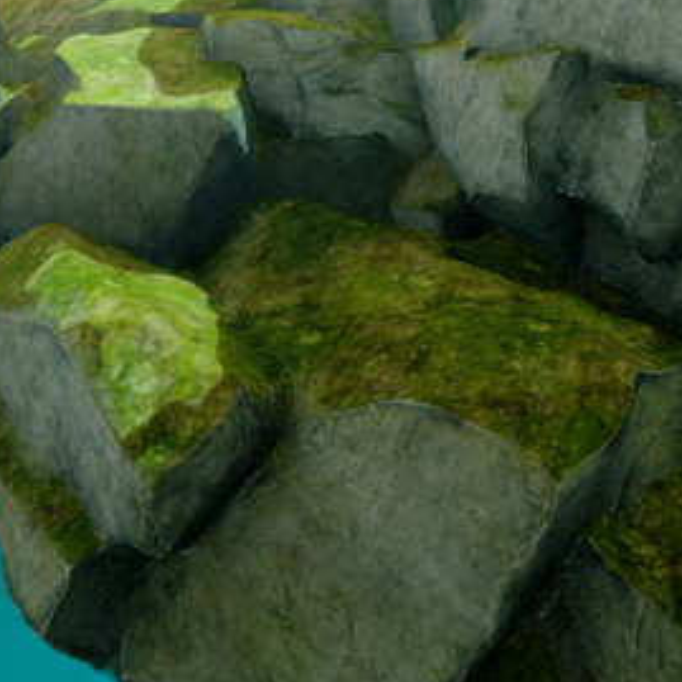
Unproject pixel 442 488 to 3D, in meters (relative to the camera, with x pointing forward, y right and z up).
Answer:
(8.96, 1.05, -1.41)

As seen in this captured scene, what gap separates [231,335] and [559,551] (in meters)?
4.91

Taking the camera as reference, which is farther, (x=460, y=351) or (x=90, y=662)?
(x=90, y=662)

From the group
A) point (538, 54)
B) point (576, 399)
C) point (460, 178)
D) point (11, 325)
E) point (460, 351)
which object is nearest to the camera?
point (576, 399)

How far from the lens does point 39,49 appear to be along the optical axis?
57.9 ft

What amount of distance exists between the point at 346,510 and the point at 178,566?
2545mm

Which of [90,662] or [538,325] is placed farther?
[90,662]

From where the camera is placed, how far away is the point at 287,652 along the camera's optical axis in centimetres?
985

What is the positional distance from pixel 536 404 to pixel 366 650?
10.2ft

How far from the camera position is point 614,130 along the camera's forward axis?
417 inches

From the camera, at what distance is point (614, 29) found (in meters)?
10.4

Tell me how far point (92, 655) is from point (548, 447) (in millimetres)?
6402

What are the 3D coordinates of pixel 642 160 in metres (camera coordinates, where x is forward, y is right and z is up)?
(10.17, 3.88, 2.34)

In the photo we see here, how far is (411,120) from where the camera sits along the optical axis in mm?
14749

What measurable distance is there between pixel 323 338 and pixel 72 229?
5519mm

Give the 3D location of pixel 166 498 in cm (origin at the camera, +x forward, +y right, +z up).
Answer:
(923, -187, -156)

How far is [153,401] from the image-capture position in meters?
9.60

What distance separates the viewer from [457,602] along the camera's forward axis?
29.1ft

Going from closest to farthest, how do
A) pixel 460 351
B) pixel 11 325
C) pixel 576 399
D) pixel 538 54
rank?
1. pixel 576 399
2. pixel 460 351
3. pixel 538 54
4. pixel 11 325

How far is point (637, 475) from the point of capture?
948cm

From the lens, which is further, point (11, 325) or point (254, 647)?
point (11, 325)

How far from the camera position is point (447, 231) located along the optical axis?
44.3 ft

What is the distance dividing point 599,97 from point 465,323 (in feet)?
12.3
